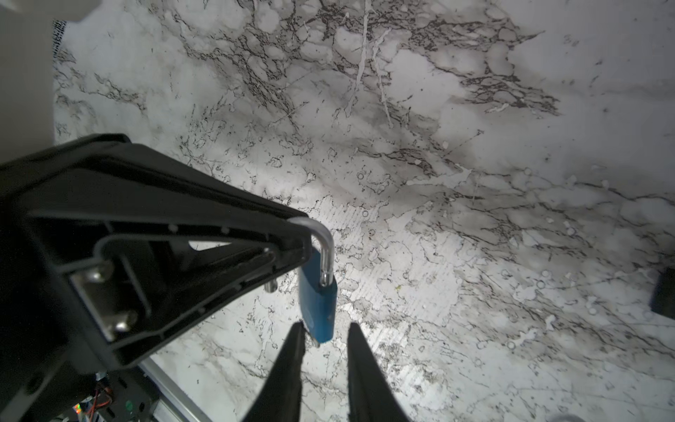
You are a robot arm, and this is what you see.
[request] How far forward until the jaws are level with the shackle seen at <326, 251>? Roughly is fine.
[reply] 2cm from the fingertips.
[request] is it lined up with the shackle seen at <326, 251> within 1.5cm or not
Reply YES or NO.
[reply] NO.
